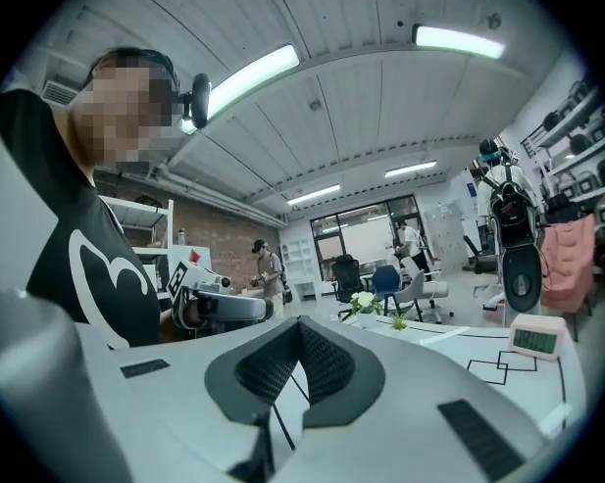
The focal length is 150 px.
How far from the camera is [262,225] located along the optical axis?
4281 mm

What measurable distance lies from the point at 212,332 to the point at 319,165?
3076 mm

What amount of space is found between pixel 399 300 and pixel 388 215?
3.750 m

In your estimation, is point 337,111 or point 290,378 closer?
point 290,378

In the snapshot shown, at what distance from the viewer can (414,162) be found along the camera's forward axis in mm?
2766

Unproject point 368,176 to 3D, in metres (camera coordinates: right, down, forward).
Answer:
(1.657, -1.633, 3.413)

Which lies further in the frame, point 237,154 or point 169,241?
point 237,154

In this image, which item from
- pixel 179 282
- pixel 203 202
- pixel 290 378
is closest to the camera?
pixel 179 282

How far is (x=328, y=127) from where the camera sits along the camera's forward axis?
6.070ft

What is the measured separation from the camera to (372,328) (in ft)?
1.703

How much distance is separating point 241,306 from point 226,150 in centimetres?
247.4

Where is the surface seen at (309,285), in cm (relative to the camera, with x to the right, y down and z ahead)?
(22.0, 139.9, 457.3)

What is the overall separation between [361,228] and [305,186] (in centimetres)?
228.4

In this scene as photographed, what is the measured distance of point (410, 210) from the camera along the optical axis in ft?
13.361

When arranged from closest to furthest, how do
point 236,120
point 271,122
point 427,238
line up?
point 236,120 < point 271,122 < point 427,238

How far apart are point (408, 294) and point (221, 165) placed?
311.9 centimetres

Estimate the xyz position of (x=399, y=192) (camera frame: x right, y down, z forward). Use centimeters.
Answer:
(308.5, -156.4, 413.7)

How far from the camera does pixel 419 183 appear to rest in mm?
3745

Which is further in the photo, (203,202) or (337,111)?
(203,202)

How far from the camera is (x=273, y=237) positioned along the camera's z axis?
472.6 cm

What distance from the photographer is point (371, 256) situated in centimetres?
437.5

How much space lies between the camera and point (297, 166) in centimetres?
264.4

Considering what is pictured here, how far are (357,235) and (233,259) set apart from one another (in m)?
3.618
